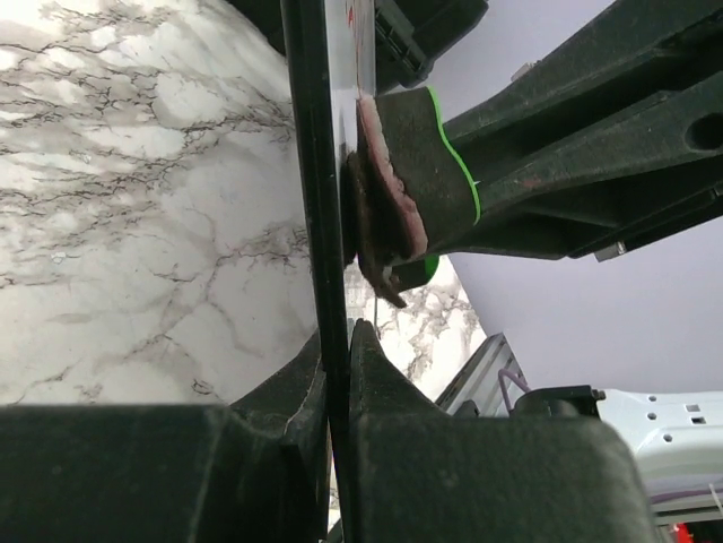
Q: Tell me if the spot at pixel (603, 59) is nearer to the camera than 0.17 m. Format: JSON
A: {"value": true}
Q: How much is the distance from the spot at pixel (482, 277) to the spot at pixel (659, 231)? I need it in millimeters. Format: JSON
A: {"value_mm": 551}
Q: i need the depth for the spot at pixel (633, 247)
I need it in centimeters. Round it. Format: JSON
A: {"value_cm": 15}
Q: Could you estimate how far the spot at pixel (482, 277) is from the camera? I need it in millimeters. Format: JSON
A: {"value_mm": 689}
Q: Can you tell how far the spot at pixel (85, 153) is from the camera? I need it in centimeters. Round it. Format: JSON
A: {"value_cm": 26}
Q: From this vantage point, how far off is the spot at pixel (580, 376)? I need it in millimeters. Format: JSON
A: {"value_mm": 655}
